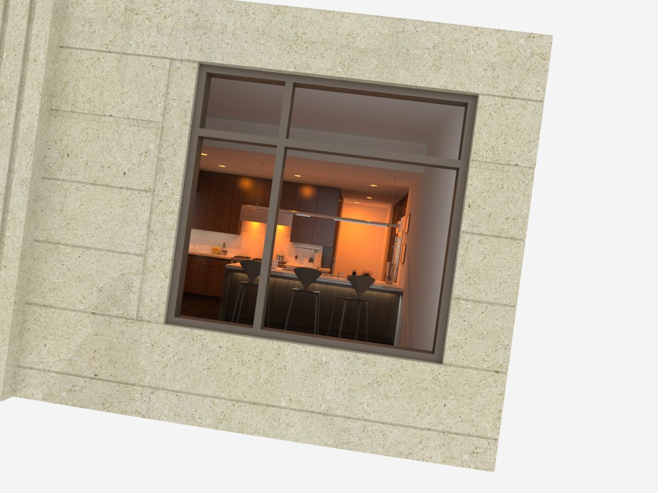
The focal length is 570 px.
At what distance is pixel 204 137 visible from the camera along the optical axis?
485cm

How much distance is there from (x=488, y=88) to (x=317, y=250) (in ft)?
25.0

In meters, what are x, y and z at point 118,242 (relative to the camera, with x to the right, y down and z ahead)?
(-1.75, -0.03, 4.75)

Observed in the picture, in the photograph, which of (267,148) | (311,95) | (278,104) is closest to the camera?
(311,95)

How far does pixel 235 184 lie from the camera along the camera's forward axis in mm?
11651

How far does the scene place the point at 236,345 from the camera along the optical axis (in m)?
4.66

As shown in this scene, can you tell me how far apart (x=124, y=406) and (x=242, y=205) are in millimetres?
7242

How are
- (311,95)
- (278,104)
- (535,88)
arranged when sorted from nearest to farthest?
(535,88)
(311,95)
(278,104)

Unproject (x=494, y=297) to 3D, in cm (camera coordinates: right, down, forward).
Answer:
(132, 41, 455)

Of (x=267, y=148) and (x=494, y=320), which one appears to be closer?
(x=494, y=320)

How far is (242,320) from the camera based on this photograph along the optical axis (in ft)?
29.7

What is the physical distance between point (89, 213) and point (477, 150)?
10.6 feet

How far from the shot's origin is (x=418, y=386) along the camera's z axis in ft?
15.0

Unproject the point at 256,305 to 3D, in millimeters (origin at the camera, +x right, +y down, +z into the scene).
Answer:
(-602, 495, 4741)

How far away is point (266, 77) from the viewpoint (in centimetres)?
474

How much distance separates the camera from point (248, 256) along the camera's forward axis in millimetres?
11949

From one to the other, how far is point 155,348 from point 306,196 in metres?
7.20

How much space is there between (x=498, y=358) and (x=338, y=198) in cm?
736

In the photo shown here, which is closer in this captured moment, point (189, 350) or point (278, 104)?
point (189, 350)

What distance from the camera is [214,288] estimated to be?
11.3m

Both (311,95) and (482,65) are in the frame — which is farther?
(311,95)

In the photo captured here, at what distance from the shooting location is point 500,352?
455 centimetres

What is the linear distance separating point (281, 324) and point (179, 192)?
464cm
